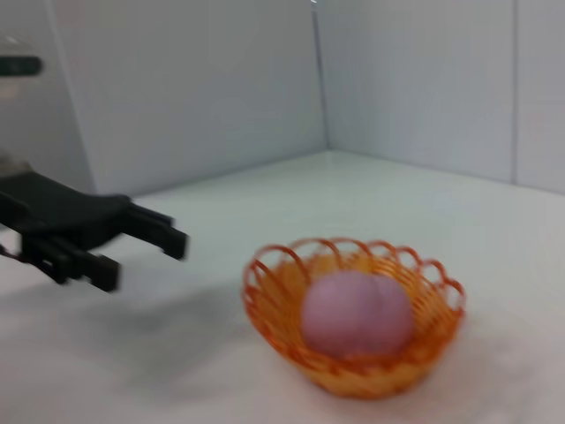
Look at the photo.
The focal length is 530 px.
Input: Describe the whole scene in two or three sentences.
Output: An orange basket with a looped rim sits on a white surface, holding a rounded pink object. Dark gripper fingers reach in from the left. Plain pale panels stand in the background, and the picture is a little blurry.
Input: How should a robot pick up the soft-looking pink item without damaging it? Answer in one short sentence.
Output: Close the gripper gently around its sides and lift it straight up.
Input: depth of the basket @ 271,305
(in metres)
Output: 0.370 m
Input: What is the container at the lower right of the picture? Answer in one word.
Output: Basket
